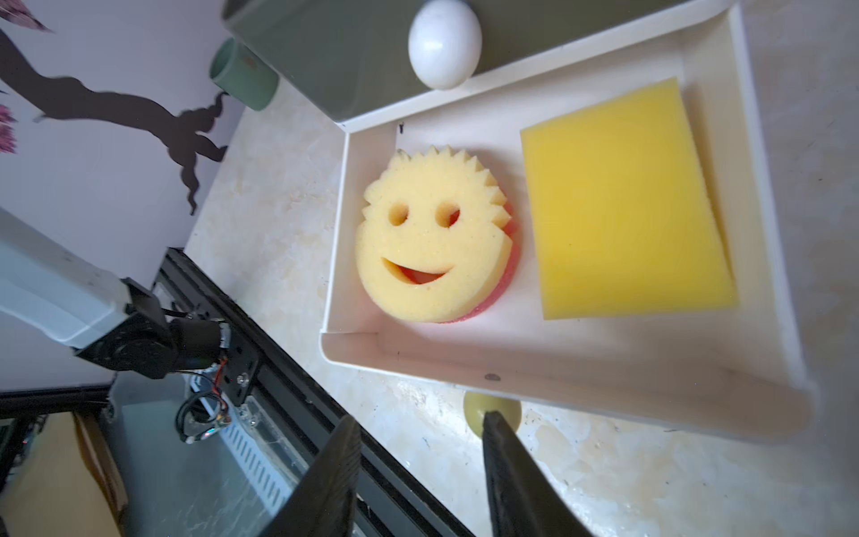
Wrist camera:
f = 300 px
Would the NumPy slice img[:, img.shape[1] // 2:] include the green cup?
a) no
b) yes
a)
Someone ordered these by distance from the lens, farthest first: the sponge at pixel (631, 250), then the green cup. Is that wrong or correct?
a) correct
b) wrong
b)
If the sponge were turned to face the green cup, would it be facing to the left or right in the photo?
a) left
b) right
a)
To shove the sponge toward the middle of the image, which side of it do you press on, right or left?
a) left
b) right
b)
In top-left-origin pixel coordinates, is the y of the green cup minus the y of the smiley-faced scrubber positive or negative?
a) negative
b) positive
a)
